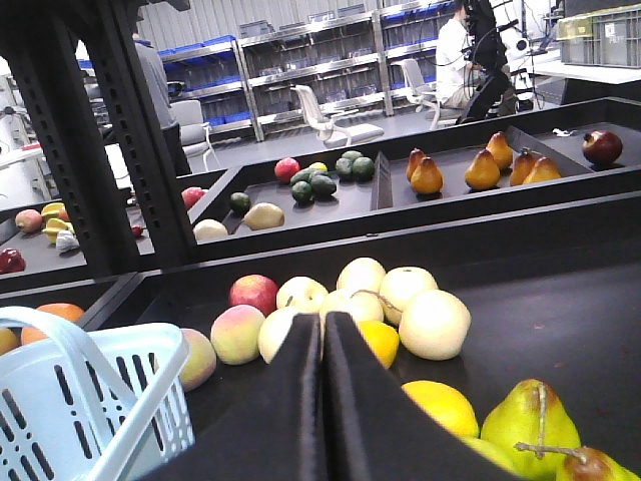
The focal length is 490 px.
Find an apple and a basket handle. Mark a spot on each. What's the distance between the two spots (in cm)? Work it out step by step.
Apple: pixel (602, 147), depth: about 108.1 cm
Basket handle: pixel (72, 340), depth: about 31.2 cm
Gap in the image plane: about 80.7 cm
Depth gap = 108.1 - 31.2 = 76.9 cm
Distance = sqrt(gap in the image plane^2 + depth gap^2) = sqrt(80.7^2 + 76.9^2) = 111.5 cm
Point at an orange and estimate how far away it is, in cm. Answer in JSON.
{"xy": [70, 310], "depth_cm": 76.9}
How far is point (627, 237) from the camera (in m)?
0.773
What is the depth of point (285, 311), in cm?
61.5
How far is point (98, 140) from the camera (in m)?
0.889
